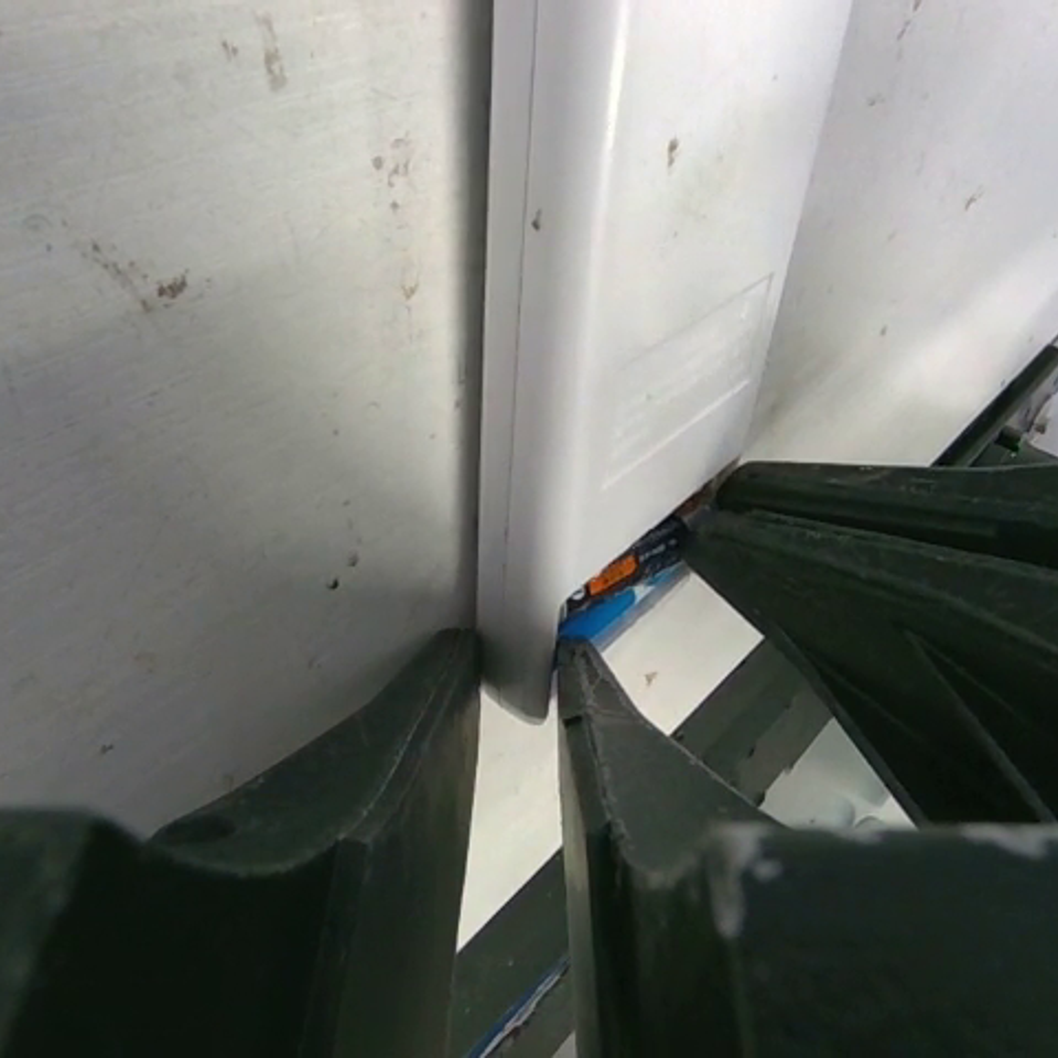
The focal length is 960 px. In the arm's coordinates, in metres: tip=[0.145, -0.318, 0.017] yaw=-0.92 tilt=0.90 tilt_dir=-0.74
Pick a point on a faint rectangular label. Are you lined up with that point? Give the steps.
Faint rectangular label: at (688, 373)
Spot straight below the gripper: (517, 649)
Gap right in the picture ≈ 0.024 m
Gap up in the picture ≈ 0.043 m
Picture right, in the arm's axes = (cos(yaw), sin(yaw)) = (cos(-0.92), sin(-0.92)) = (0.606, -0.796)
Picture up, in the arm's axes = (-sin(yaw), cos(yaw)) = (0.796, 0.606)
Move = gap right × picture right + gap up × picture up = 0.024 × (0.606, -0.796) + 0.043 × (0.796, 0.606) = (0.049, 0.007) m
New position = tip + move = (0.145, -0.318) + (0.049, 0.007) = (0.194, -0.311) m
Distance to move = √(0.049² + 0.007²) = 0.049 m
Lined up (within 0.02 m)? 0.049 ≥ 0.02, so no
